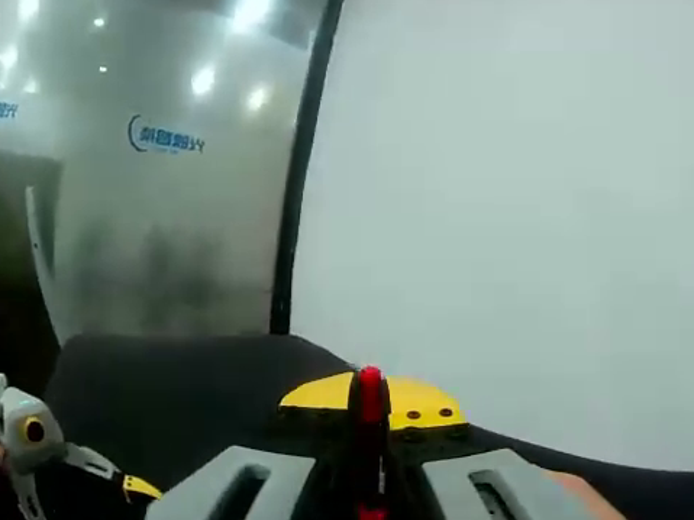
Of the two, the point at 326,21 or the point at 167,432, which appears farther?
the point at 326,21

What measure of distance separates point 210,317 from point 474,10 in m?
1.074

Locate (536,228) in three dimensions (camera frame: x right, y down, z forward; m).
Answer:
(0.294, -0.046, 0.410)

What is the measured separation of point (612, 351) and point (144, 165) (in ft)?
3.505

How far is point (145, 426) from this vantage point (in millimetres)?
334

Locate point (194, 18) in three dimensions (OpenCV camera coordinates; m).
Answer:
(-0.497, -0.723, 0.636)

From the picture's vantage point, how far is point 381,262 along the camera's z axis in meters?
0.672

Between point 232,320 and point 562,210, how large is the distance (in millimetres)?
897

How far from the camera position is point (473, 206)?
50.4cm

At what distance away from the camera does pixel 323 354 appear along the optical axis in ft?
2.646

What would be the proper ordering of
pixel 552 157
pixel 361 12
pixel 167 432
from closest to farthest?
pixel 167 432 → pixel 552 157 → pixel 361 12

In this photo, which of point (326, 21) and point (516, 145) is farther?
point (326, 21)

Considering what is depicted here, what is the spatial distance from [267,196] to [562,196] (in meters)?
0.799

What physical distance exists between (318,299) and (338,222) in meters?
0.223

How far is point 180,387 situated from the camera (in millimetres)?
480

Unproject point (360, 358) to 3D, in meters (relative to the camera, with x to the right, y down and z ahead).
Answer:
(0.028, 0.240, 0.718)

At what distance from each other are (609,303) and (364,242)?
1.750 feet

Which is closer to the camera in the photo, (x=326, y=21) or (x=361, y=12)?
(x=361, y=12)

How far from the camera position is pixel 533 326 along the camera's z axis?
0.408 metres

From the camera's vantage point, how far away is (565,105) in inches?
14.02

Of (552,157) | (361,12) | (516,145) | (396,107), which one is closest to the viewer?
(552,157)

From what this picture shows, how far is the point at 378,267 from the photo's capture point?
681mm

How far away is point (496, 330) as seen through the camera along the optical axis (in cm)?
46.0
